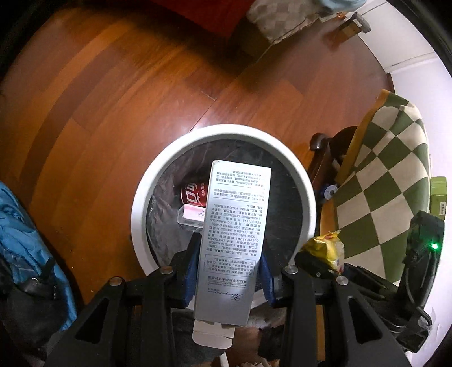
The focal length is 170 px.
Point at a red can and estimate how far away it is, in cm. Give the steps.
Pixel: (193, 194)
Opposite edges: (192, 204), (194, 183)
Size in pixels = √((194 - 192)² + (204 - 183)²) = 21 px
Actual size ≈ 4.9 cm
Distance = focal length · actual size / size in pixels = 170 · 4.9 / 21 = 39.7 cm
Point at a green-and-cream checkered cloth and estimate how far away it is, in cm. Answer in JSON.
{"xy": [371, 218], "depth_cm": 23.6}
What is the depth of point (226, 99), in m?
0.48
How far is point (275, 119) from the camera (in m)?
0.53
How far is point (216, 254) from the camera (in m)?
0.09
